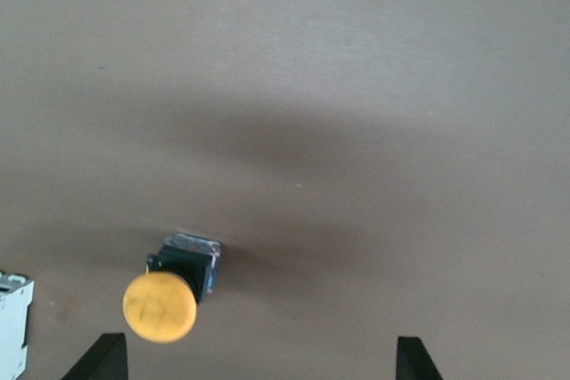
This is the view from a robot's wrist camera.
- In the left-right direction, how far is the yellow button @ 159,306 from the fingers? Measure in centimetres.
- Left 6.0 cm.
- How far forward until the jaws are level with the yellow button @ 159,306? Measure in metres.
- About 0.074 m.
